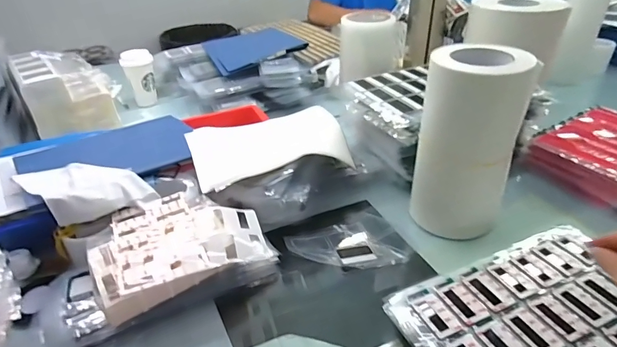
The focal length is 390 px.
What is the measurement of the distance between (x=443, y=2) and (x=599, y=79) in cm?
56.4

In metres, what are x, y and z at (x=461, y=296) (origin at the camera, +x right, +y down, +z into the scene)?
(0.187, 0.151, 0.499)

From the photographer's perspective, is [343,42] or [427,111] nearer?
[427,111]

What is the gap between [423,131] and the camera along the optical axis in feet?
2.00

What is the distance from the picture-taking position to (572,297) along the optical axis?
0.50 m

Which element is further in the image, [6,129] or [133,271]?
[6,129]

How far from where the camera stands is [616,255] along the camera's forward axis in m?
0.40

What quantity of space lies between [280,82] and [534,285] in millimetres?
687

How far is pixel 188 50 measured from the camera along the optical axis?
1173 mm

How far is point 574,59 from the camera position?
1139 mm

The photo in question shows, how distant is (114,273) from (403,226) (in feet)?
1.49

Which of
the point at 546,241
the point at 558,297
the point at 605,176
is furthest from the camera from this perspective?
the point at 605,176

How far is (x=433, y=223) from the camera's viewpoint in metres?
0.65

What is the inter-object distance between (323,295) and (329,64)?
0.72 m

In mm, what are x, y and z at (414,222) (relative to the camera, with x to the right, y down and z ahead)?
(179, 82, 682)

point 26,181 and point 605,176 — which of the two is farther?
point 605,176

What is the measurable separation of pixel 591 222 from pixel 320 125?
49.1 cm

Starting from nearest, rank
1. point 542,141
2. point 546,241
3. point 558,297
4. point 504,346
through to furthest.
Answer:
1. point 504,346
2. point 558,297
3. point 546,241
4. point 542,141

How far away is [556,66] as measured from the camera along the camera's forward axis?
1.16m

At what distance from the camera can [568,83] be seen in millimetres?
1169

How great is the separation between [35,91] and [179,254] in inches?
25.10

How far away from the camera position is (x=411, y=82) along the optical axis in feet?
2.56

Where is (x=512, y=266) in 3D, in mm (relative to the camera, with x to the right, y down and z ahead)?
(267, 122, 538)
